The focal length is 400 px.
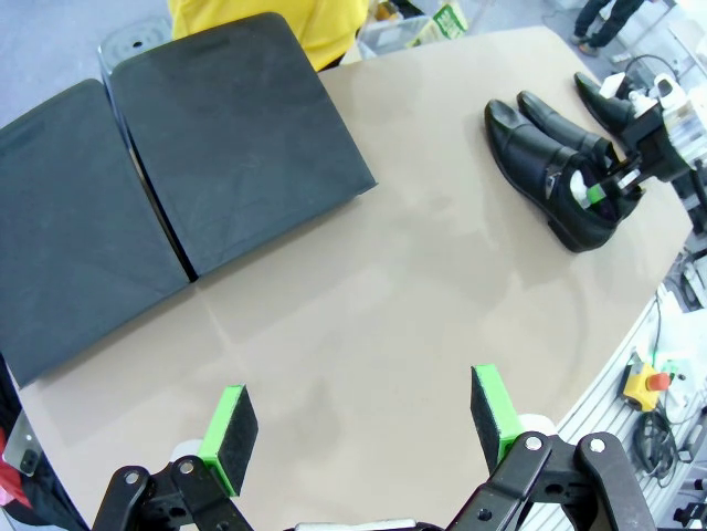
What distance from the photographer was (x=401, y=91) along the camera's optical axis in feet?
1.86

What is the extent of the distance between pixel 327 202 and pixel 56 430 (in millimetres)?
391

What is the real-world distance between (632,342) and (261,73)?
844 mm

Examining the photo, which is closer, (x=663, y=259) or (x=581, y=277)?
(x=581, y=277)

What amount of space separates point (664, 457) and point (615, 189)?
63.5 centimetres

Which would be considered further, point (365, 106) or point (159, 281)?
point (365, 106)

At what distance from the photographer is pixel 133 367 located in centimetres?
37.0

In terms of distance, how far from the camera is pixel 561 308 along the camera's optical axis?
0.52 metres

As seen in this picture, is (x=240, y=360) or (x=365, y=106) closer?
(x=240, y=360)

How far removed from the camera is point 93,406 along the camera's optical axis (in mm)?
346

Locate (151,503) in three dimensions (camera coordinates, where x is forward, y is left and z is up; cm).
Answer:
(8.3, 5.3, -6.1)

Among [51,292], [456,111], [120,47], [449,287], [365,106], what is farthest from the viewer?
[120,47]

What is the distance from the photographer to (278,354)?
415mm

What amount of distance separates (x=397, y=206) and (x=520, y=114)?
1.026 ft

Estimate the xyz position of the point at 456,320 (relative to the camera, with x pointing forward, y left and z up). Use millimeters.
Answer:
(476, -125, -59)

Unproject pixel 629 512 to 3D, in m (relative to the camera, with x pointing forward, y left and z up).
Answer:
(0.062, -0.060, -0.053)

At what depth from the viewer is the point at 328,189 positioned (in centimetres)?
41.2

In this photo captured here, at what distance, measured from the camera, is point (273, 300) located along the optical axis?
430 mm

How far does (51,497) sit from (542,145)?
1190mm

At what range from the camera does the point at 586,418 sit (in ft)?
2.07

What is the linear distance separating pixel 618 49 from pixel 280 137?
3.42 meters

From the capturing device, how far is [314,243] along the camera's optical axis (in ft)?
1.51

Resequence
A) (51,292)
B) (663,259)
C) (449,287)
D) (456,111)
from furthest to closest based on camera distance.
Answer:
1. (663,259)
2. (456,111)
3. (449,287)
4. (51,292)
